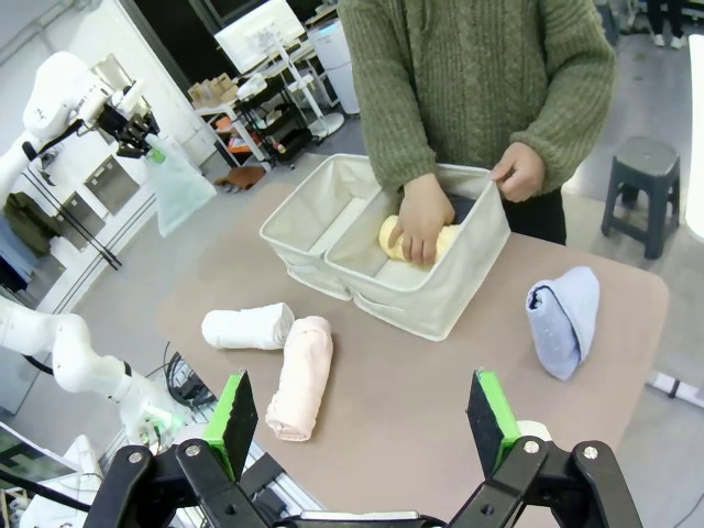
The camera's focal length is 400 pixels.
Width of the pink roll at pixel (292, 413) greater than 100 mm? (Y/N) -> N
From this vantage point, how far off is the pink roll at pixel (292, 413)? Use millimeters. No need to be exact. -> 602
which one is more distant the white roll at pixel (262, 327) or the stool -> stool
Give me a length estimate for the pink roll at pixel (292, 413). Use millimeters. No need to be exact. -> 227
